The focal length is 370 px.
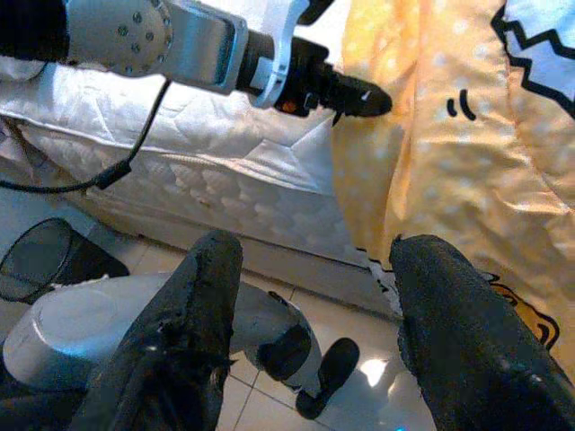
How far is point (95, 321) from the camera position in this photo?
29.4 centimetres

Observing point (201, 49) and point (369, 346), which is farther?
point (369, 346)

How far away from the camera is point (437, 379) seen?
75 millimetres

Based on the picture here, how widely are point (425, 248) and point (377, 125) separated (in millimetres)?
272

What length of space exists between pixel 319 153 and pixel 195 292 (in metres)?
0.35

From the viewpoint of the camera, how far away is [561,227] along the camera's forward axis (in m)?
0.28

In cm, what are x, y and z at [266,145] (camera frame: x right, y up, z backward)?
(-2.5, 8.3, -45.4)

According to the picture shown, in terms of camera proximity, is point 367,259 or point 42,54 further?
point 367,259

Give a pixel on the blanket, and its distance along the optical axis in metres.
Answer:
[448, 162], 0.296 metres

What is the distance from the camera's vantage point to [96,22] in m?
0.20

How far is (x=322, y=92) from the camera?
29.4cm

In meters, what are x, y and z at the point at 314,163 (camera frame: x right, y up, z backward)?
(0.033, 0.056, -0.423)

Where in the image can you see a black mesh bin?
(40,260)

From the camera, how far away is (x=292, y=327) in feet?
1.59

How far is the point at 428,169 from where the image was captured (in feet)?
1.01

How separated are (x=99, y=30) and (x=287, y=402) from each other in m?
0.83

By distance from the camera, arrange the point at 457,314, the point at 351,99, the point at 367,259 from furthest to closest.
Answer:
1. the point at 367,259
2. the point at 351,99
3. the point at 457,314

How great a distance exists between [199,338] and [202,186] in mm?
586

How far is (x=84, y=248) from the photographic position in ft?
3.48
